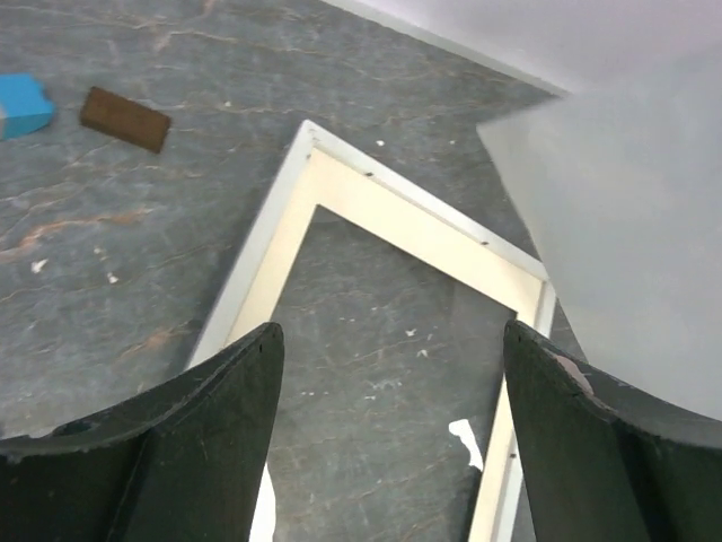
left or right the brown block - Left.
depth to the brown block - 381 mm.
